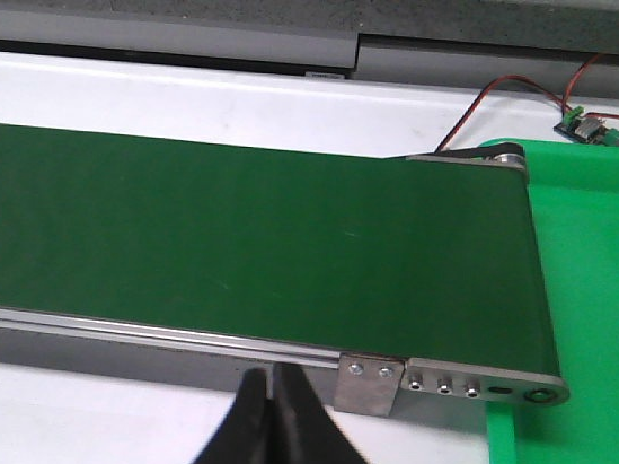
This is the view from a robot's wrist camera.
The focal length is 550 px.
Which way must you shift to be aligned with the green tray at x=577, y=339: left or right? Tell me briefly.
Hmm, right.
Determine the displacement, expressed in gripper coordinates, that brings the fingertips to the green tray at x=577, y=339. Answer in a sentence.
Go 0.194 m right, 0.105 m down and 0.223 m forward.
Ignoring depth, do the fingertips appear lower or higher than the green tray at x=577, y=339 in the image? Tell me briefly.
The fingertips are lower in the image.
